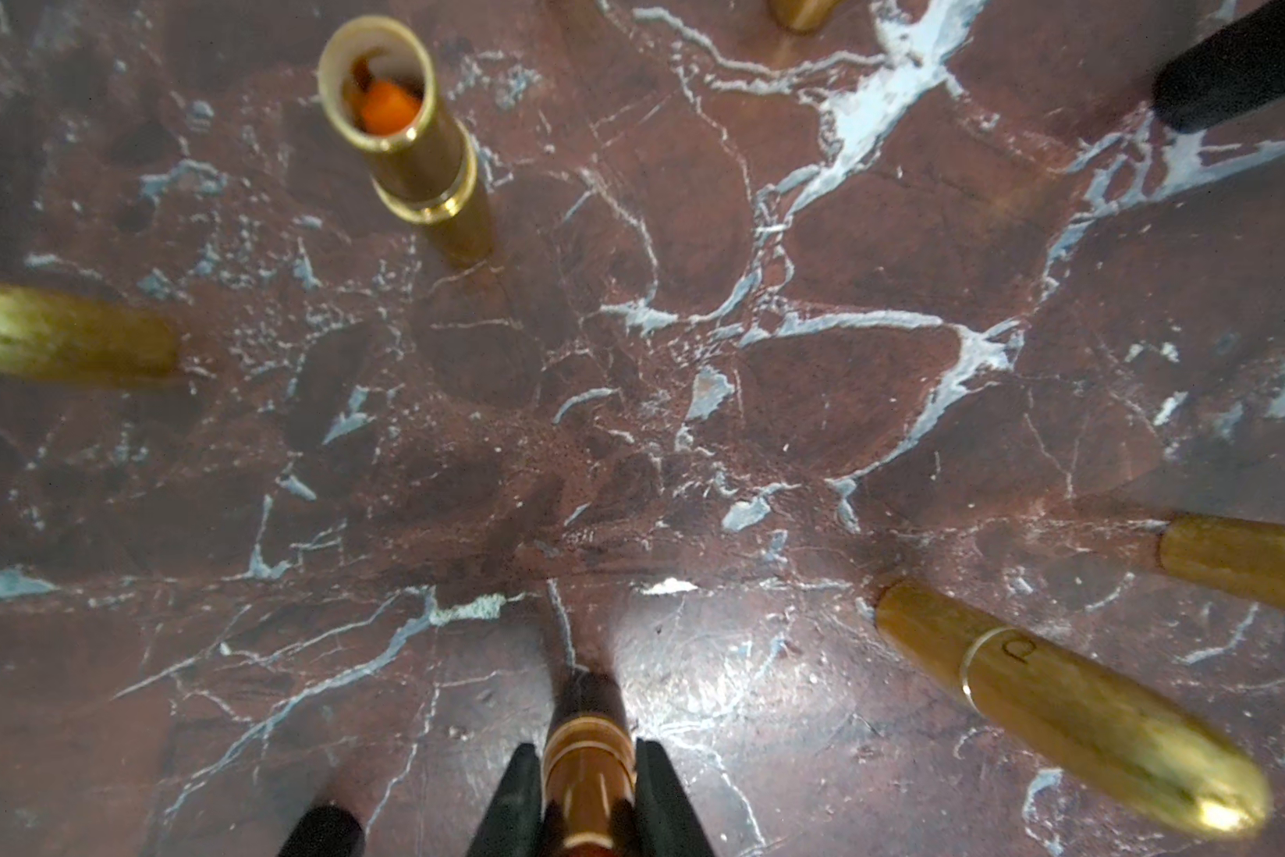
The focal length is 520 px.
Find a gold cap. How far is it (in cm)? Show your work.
Position in the image: (1105, 727)
Edge pixels: (1046, 756), (1099, 665)
Apparent size = √((1099 − 1046)² + (756 − 665)²) = 105 px
Actual size ≈ 1.8 cm
Depth = focal length × actual size ÷ apparent size = 520 × 1.8 ÷ 105 = 8.9 cm
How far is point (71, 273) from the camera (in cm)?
12.9
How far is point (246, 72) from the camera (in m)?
0.127
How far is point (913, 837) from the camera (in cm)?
15.1
